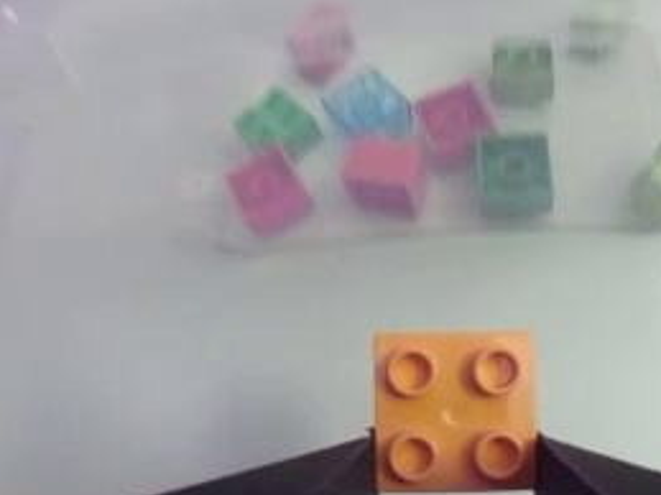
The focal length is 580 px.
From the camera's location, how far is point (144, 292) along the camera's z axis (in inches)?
11.59

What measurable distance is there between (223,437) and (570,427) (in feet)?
0.495

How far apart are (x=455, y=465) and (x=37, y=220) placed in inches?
13.13

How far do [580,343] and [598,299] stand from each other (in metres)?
0.021

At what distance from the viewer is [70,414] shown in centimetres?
28.0

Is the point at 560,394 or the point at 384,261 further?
the point at 384,261

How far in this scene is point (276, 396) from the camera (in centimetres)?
25.0

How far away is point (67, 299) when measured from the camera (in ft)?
1.017

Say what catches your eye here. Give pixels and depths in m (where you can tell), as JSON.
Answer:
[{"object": "orange duplo brick", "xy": [453, 412], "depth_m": 0.099}, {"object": "clear container", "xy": [435, 59]}]

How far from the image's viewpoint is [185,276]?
0.952ft

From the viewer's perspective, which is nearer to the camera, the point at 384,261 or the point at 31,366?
the point at 384,261

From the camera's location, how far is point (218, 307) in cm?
27.7

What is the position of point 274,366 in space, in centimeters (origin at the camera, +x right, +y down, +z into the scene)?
(-2.6, 5.2, 25.6)

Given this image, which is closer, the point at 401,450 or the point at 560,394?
the point at 401,450

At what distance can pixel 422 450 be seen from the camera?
0.321 ft

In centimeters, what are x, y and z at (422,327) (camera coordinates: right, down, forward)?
(3.9, 3.4, 24.3)

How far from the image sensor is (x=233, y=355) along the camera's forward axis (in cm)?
26.4

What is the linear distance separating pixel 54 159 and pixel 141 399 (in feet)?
0.617
